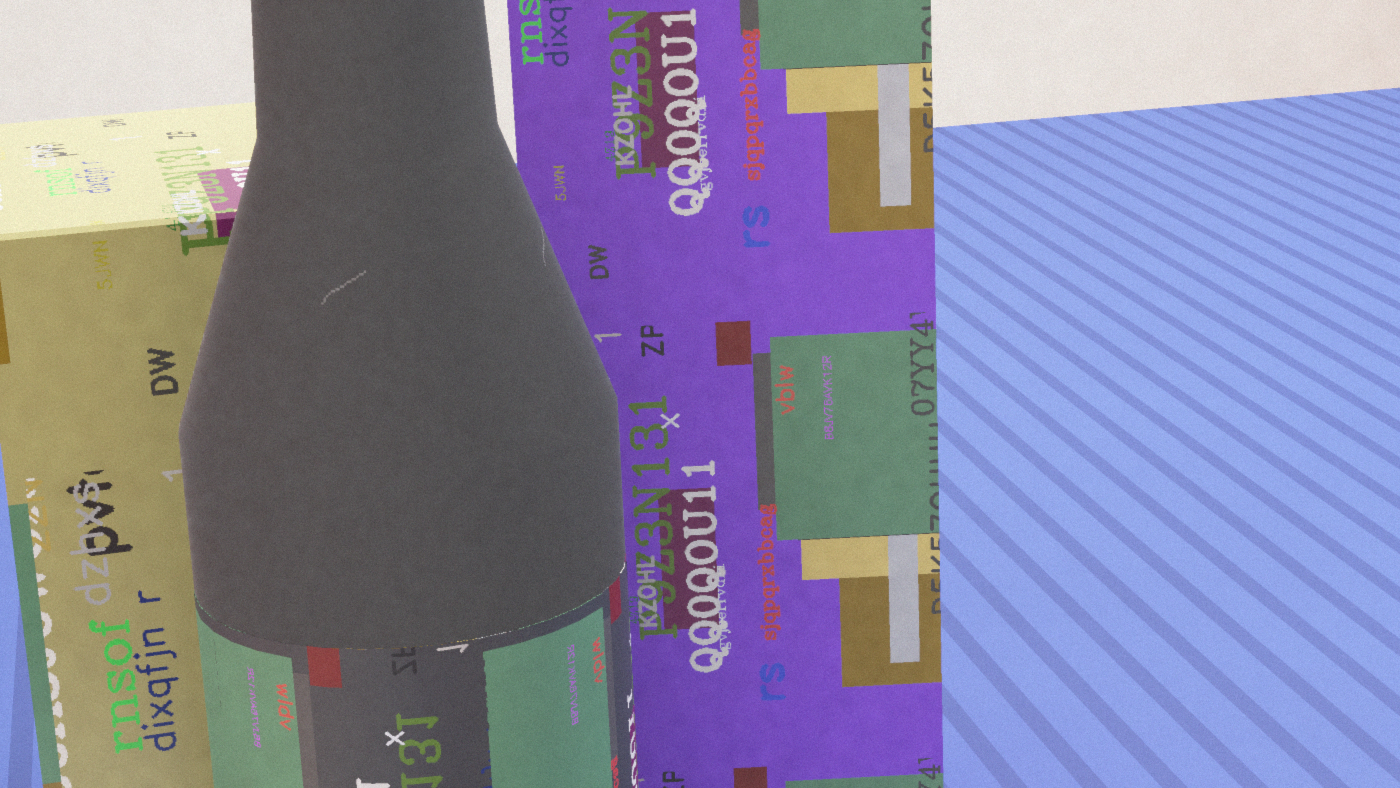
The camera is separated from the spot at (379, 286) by 33 centimeters.
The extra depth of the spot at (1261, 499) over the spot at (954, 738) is 14 centimeters.
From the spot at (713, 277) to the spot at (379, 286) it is 8 centimeters.
